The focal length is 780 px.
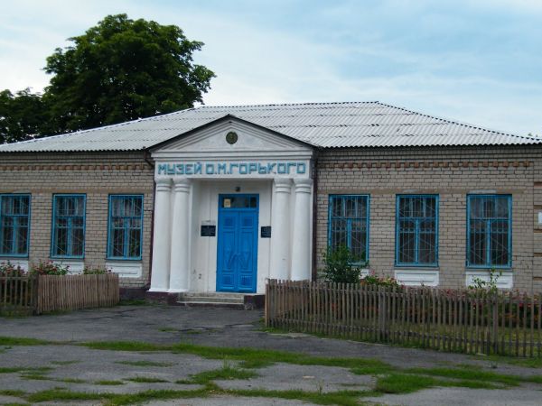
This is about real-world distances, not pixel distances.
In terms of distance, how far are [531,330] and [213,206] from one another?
10.5 m

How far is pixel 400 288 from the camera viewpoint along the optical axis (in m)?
14.7

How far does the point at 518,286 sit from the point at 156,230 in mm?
8805

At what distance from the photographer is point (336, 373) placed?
32.0 feet

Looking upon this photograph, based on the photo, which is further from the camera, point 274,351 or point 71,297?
point 71,297

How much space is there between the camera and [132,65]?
3411 centimetres

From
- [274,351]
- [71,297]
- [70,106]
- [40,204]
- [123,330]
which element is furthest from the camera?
[70,106]

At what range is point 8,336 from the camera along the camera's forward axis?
43.0 ft

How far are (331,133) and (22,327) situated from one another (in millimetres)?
9410

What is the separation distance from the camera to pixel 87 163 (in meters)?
21.0

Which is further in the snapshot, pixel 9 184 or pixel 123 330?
pixel 9 184

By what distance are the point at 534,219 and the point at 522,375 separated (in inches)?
335

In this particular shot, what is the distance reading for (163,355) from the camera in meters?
11.1

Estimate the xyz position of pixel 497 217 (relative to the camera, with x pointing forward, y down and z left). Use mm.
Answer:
(18030, 345, -5245)

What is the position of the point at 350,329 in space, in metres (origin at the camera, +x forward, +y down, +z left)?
(13.35, 2.17, -1.35)

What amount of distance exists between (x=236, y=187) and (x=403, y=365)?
10372 millimetres

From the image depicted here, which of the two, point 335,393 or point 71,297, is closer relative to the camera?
point 335,393

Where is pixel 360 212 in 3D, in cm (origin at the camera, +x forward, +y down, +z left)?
(1900, 23, -219)

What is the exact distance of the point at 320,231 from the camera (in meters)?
19.1

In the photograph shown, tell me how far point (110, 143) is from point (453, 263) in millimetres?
9731

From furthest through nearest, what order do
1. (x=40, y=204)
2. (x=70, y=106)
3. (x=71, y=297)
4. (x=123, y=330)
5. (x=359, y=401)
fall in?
(x=70, y=106) > (x=40, y=204) > (x=71, y=297) > (x=123, y=330) > (x=359, y=401)

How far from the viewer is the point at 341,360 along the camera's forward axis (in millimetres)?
10731

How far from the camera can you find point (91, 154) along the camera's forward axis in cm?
2086
